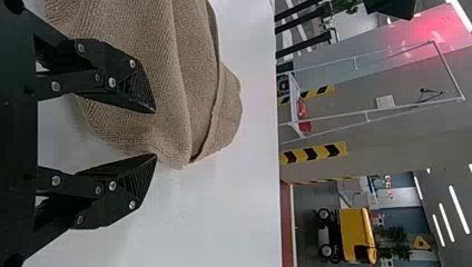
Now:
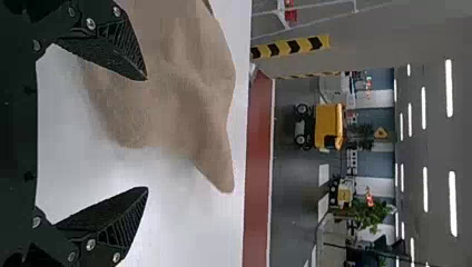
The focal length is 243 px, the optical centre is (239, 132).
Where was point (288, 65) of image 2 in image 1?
[307, 171]
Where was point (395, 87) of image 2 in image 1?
[417, 184]
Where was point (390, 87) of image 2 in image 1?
[411, 184]
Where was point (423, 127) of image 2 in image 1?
[466, 231]
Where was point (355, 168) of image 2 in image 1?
out of view
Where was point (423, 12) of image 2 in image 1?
[436, 121]
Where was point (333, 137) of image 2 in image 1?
[364, 248]
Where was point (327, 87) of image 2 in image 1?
[346, 186]
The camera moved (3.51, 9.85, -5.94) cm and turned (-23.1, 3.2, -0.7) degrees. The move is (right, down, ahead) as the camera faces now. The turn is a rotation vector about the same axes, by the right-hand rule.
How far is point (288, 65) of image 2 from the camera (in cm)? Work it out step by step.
Match in image 1: (307, 171)
Lens distortion: small
Corrected for the turn = (307, 171) rotated by (23.1, -3.2, 0.7) degrees = (294, 72)
Parallax in y = 72 - 65 = 7 px, too small to triangulate
Depth by eye ≈ 252.1 cm
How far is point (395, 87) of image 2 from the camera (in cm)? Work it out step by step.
Match in image 1: (417, 184)
Lens distortion: small
Corrected for the turn = (417, 184) rotated by (23.1, -3.2, 0.7) degrees = (396, 87)
Parallax in x = 396 - 395 = 1 px, too small to triangulate
Depth by eye ≈ 1229.8 cm
